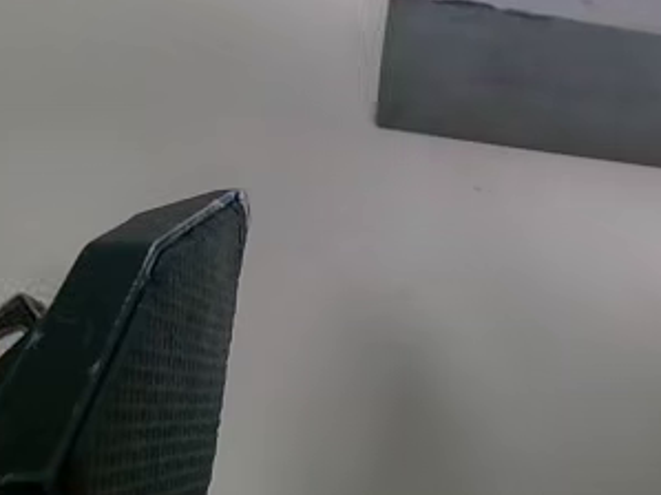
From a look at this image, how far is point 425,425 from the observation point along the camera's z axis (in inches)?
6.54

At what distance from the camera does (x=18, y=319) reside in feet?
0.59

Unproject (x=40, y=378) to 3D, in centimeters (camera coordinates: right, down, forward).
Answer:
(-2.0, 0.9, 6.5)

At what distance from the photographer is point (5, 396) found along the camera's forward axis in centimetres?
6.4

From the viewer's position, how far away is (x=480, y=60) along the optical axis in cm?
21.6

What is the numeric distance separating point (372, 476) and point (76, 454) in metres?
0.11

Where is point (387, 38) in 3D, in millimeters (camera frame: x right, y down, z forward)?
(15, -53, 216)

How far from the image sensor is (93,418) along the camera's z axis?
6.3cm

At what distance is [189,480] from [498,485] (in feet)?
0.28

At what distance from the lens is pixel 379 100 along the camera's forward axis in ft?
0.75

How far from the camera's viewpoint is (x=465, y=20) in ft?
0.69

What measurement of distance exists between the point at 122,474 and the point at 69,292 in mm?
15

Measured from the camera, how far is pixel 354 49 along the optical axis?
0.842ft

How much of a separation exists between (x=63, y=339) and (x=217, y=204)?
0.102 feet

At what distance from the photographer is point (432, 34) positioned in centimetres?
21.4

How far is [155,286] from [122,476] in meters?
0.01

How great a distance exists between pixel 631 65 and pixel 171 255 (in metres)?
0.17

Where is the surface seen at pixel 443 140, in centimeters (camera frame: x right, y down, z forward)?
(3.1, -2.9, 23.1)
